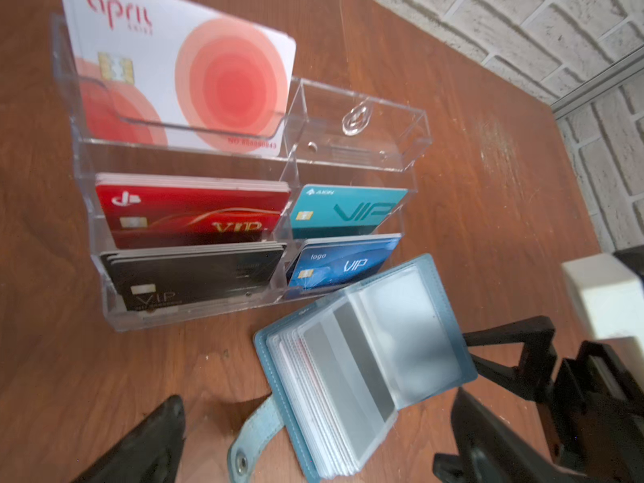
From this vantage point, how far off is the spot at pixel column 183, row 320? 6.9in
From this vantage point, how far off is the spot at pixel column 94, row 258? 4.8in
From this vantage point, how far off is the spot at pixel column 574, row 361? 7.6in
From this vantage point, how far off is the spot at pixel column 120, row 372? 6.1in
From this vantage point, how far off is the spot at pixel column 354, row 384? 7.5in
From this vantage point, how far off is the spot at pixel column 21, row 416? 5.2in
